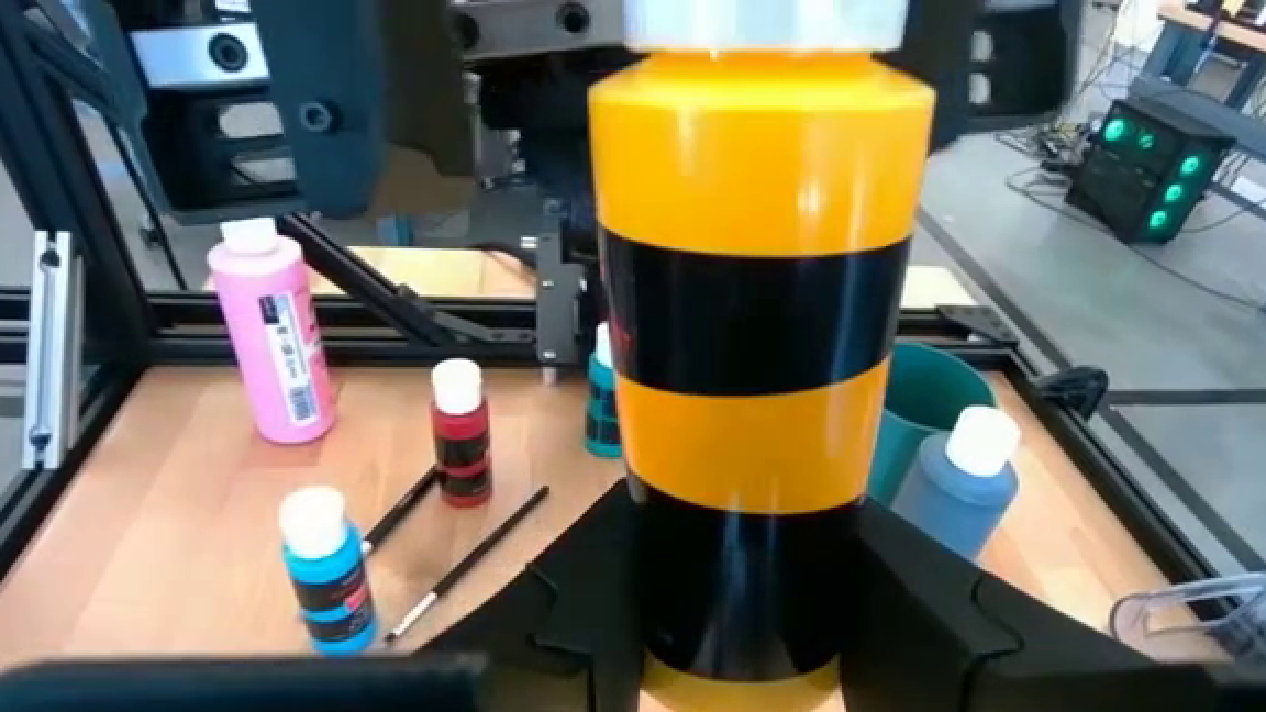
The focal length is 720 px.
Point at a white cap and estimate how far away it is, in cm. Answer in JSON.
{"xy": [985, 436], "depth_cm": 33.2}
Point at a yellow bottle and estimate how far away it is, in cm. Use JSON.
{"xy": [759, 130], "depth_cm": 6.2}
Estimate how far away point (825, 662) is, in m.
0.090
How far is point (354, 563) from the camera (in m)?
0.344
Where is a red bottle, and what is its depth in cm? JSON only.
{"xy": [458, 381], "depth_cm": 41.1}
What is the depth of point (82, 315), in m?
0.488
